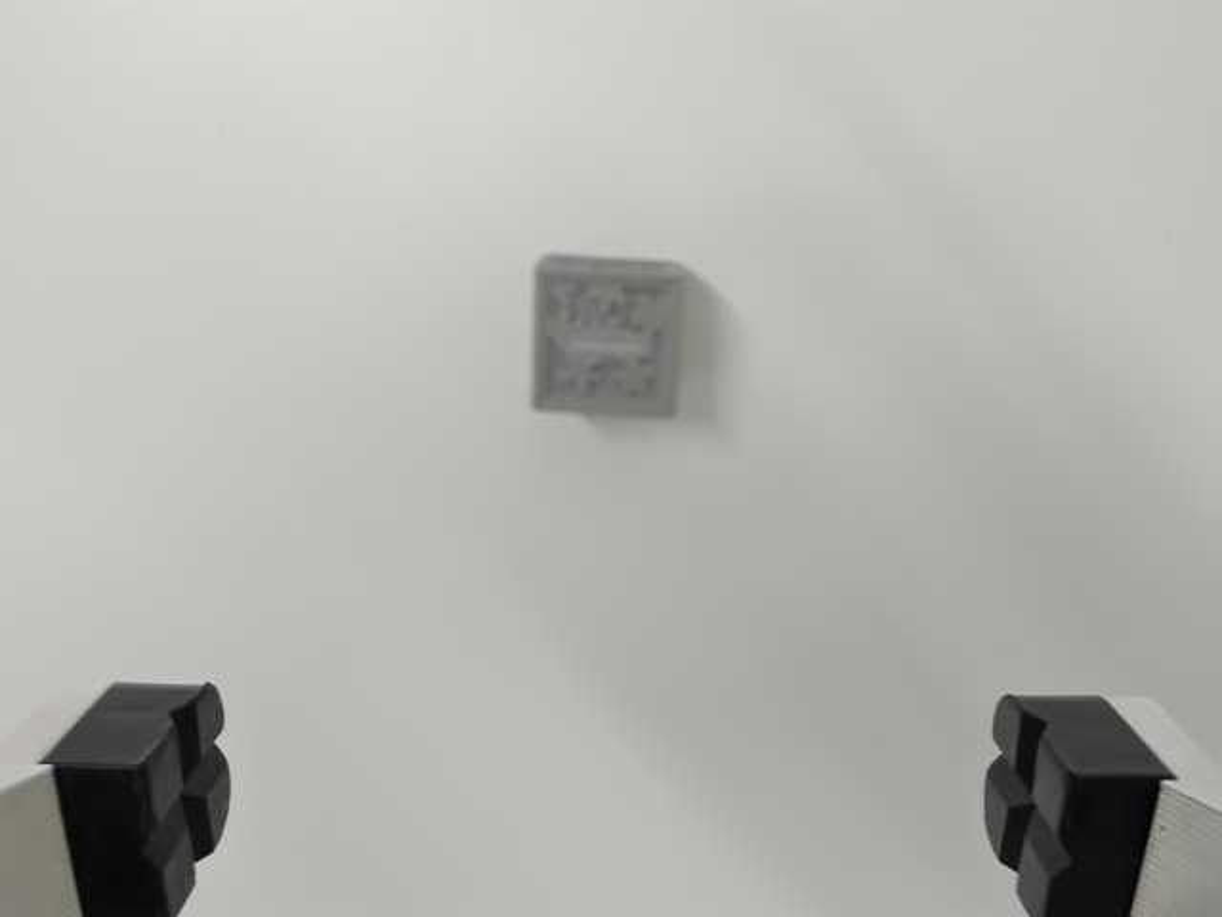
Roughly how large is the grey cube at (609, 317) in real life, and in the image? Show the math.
Actual size ~ 5.6 cm
Endpoints: (604, 414), (613, 261)
Size in the image = sqrt((613 - 604)**2 + (414 - 261)**2) = 153 px
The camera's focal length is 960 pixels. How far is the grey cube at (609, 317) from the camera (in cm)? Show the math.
Distance from the camera = focal length * actual size / size in the image = 960 * 5.6 / 153 = 35.1 cm
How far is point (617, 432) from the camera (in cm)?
41.3
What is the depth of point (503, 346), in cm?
40.3
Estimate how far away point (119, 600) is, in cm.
43.1
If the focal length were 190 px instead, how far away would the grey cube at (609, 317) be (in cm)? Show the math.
Distance from the camera = focal length * actual size / size in the image = 190 * 5.6 / 153 = 7.0 cm
